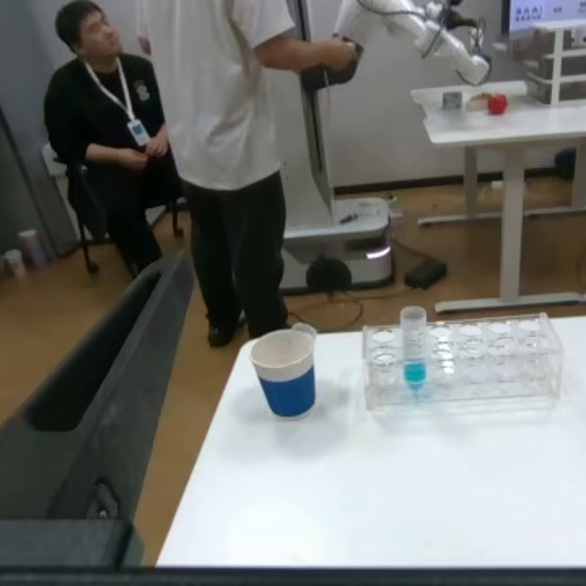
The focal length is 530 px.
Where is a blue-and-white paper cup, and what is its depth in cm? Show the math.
Position in the image: (285, 350)
Endpoints: (283, 331), (283, 415)
Apparent size = 415 - 331 = 84 px
Real size: about 10.4 cm
Depth = focal length * real size / apparent size = 530 * 10.4 / 84 = 65.6 cm
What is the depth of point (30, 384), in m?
2.025
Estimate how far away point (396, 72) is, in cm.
326.4
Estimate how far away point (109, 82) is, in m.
2.233
